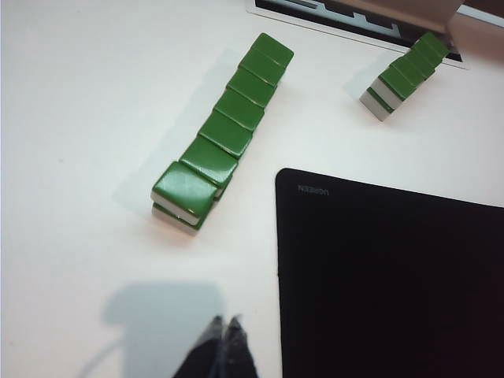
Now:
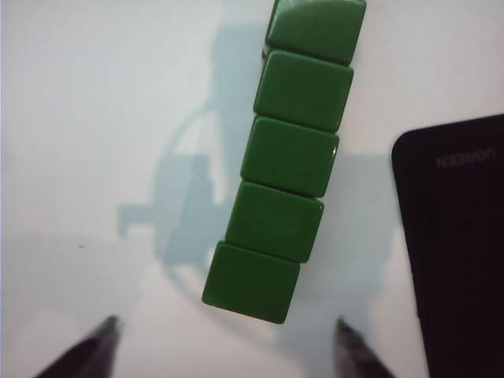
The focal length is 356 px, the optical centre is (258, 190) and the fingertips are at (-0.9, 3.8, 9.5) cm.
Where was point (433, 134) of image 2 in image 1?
[298, 173]
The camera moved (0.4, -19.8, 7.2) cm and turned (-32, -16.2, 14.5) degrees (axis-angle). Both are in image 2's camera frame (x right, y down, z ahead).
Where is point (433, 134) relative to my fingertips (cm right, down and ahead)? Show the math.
Same point in image 1: (298, 173)
Lens distortion: small
Without the rotation = (298, 173) rotated by (32, 16.2, -14.5) degrees = (392, -98)
Shift in y = -98 − 134 = -232 px
Pixels from centre = -98 − 190 = -288 px
Depth = (focal length × move down − pixels from centre × move ahead) / shift = (356 × (-19.8) − (-288) × 7.2) / (-232) = (-7048.8 − (-2073.6)) / (-232) = -4975.2 / (-232) = 21.4 cm
Right of the camera = (x − centre x) × depth / focal length = (433 − 258) × 21.4 / 356 = 10.5 cm
Down from the camera = (y − centre y) × depth / focal length = (134 − 190) × 21.4 / 356 = -3.4 cm
From the fingertips = (right, down, depth) − fingertips = (10.5, -3.4, 21.4) − (-0.9, 3.8, 9.5) = (11.4, -7.2, 11.9) cm
Between the fingers? no
